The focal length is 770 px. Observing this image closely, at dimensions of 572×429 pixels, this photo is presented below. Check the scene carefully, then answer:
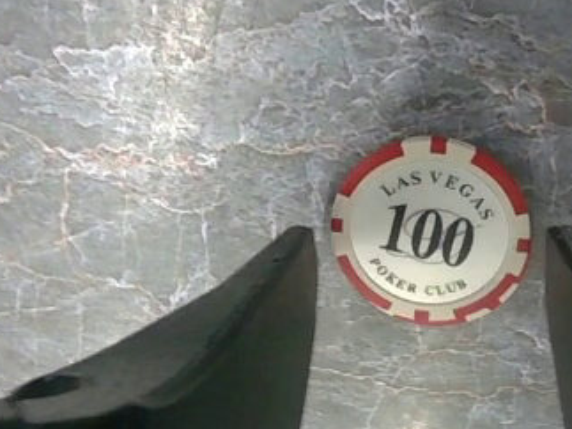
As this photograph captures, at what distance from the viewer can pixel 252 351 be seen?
0.320 feet

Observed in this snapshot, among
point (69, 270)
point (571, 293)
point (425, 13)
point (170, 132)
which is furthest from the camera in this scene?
point (69, 270)

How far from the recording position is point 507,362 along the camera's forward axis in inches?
6.61

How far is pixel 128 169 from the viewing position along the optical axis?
16.8cm

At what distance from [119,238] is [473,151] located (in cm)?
8.0

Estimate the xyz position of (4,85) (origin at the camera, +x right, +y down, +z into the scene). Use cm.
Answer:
(-5.6, -2.6, 16.6)

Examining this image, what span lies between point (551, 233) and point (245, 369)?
6.9cm

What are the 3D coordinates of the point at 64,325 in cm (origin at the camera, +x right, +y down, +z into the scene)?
(-4.9, 2.5, 19.0)

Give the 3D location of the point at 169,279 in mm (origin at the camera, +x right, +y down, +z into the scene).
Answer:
(-25, 14, 178)

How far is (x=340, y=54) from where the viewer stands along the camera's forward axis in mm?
147

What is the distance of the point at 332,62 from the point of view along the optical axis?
0.484 feet

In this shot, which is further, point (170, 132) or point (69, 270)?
point (69, 270)

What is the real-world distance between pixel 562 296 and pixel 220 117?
76 mm

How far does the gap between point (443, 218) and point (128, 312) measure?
0.077m

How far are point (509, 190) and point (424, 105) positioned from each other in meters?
0.024

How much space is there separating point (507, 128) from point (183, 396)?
0.093 meters

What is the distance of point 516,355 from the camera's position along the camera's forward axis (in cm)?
16.7

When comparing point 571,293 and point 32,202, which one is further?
point 32,202

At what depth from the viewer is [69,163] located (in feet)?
0.560

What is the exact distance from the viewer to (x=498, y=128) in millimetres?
145

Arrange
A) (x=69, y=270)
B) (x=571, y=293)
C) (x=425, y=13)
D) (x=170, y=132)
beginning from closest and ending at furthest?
(x=571, y=293) → (x=425, y=13) → (x=170, y=132) → (x=69, y=270)

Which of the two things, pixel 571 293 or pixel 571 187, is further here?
pixel 571 187

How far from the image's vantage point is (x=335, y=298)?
0.560ft
